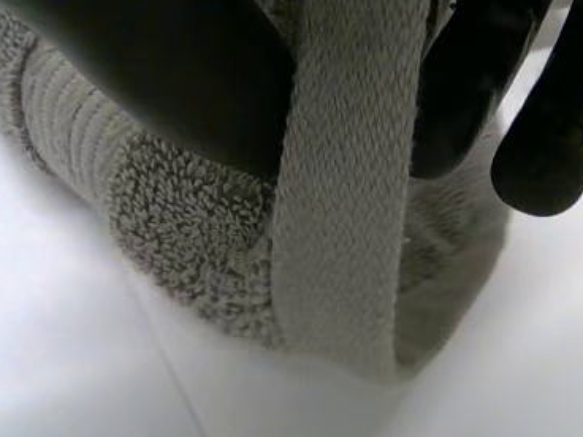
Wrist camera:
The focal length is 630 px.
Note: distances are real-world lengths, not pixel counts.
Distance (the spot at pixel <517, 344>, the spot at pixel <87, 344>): 0.205m
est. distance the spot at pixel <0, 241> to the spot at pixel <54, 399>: 0.076m
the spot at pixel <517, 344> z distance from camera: 0.310m
